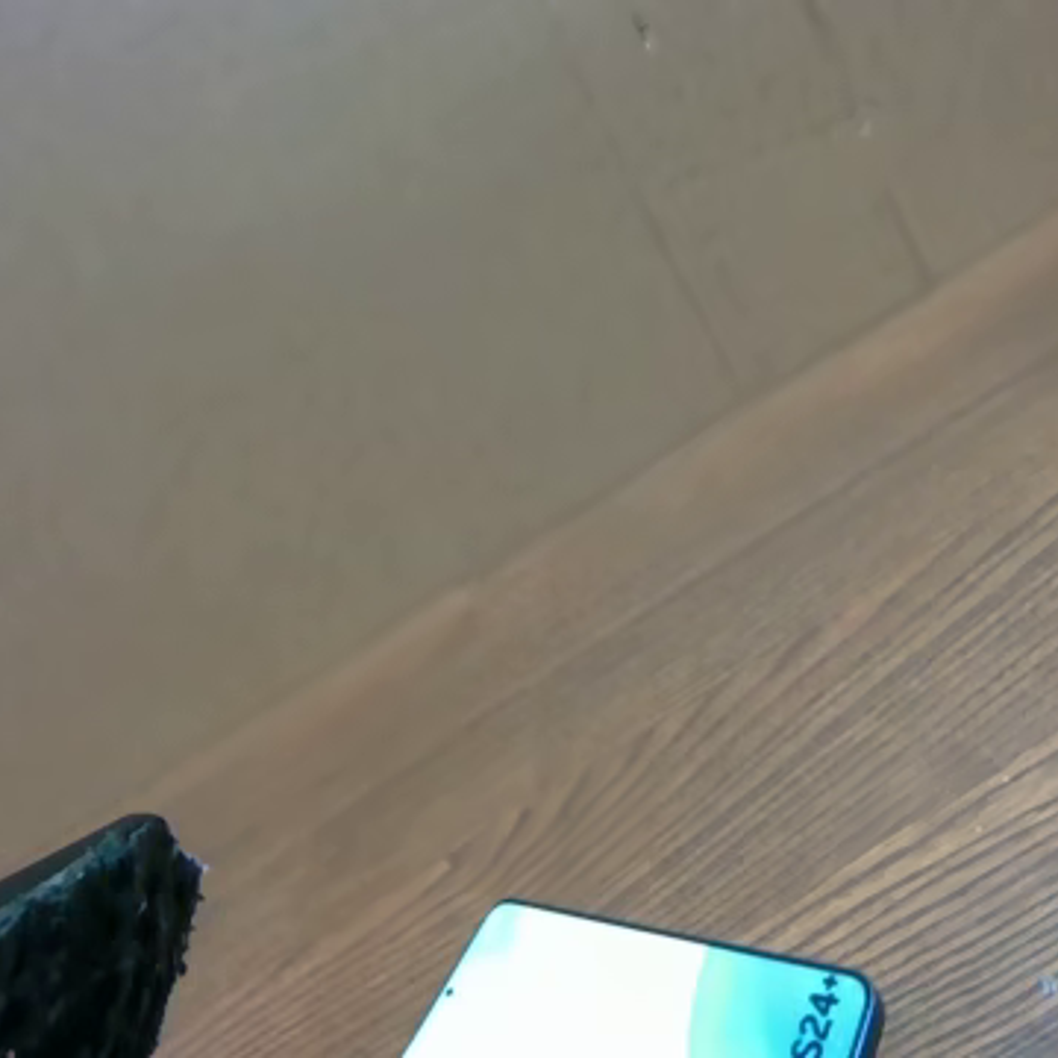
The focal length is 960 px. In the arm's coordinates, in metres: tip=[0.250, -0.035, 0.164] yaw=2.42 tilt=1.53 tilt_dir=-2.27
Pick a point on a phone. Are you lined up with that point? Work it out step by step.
Phone: pixel (574, 985)
Where the gripper would land, going straight down: below the picture
Error right in the picture ≈ -0.115 m
Error up in the picture ≈ 0.131 m
Picture right, in the arm's axes = (cos(yaw), sin(yaw)) = (cos(2.42), sin(2.42)) = (-0.751, 0.661)
Picture up, in the arm's axes = (-sin(yaw), cos(yaw)) = (-0.661, -0.751)
Move = error right × picture right + error up × picture up = -0.115 × (-0.751, 0.661) + 0.131 × (-0.661, -0.751) = (0.000, -0.174) m
Target = tip + move = (0.250, -0.035) + (0.000, -0.174) = (0.250, -0.209) m
Distance to move = √(0.000² + (-0.174)²) = 0.174 m
Lined up (within 0.02 m)? 0.174 ≥ 0.02, so no
